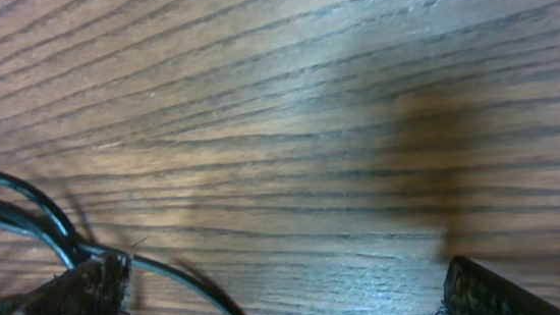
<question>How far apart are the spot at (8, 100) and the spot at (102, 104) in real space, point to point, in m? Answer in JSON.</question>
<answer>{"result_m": 0.050}</answer>
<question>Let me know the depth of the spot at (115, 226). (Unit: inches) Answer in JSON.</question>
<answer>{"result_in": 5.7}</answer>
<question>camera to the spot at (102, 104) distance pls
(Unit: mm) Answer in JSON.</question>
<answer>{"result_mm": 131}</answer>
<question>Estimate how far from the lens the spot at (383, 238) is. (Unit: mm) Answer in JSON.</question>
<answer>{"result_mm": 109}</answer>
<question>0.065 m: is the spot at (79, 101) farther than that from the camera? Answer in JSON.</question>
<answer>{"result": true}</answer>
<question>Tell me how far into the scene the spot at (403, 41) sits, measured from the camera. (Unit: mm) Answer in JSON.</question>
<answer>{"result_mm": 94}</answer>
